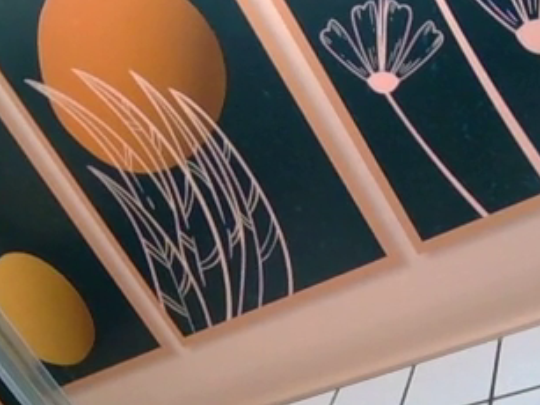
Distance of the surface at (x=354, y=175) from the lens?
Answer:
Measured from the camera, the surface at (x=354, y=175) is 71.6cm away.
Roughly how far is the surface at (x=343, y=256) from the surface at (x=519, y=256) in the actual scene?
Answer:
A straight line from the surface at (x=343, y=256) to the surface at (x=519, y=256) would be 18.6cm long.
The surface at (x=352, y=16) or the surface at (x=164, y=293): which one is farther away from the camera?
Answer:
For the surface at (x=352, y=16) versus the surface at (x=164, y=293), the deeper object is the surface at (x=164, y=293).
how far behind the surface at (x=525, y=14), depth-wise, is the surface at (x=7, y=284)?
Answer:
Compared with the surface at (x=525, y=14), the surface at (x=7, y=284) is farther from the lens by 38.3cm.
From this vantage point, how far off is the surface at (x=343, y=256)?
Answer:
The surface at (x=343, y=256) sits 75.7cm from the camera.
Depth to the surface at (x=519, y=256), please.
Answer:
The z-distance from the camera to the surface at (x=519, y=256) is 68.0cm.
